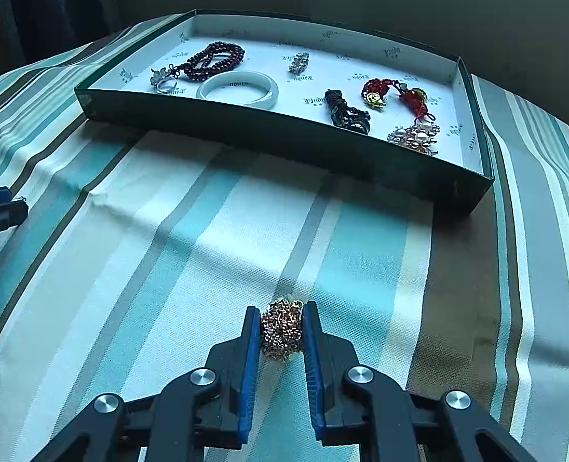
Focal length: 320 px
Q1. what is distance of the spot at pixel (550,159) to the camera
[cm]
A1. Approximately 25.7 cm.

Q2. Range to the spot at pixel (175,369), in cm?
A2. Estimated at 12.7 cm.

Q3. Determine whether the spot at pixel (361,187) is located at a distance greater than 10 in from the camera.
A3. nope

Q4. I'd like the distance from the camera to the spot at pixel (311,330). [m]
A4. Approximately 0.102 m.

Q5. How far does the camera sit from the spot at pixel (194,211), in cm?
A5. Looks like 17.8 cm.

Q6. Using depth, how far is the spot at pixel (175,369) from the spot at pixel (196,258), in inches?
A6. ~2.3 in

